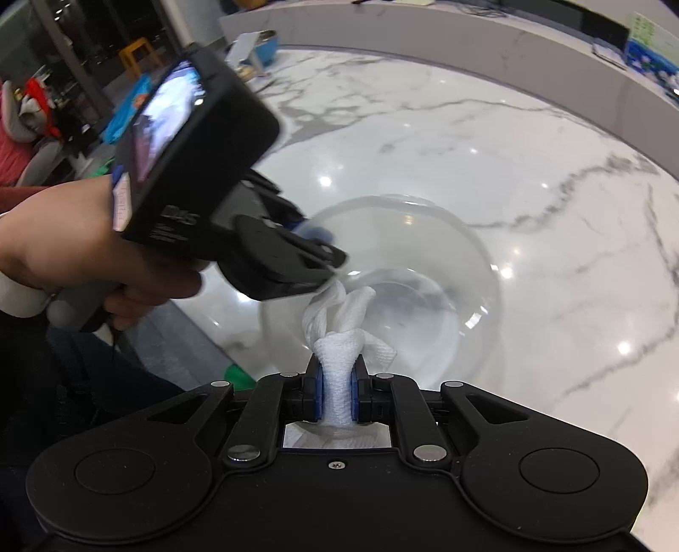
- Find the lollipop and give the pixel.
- not in frame
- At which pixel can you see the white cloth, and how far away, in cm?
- <340, 336>, 13.0 centimeters
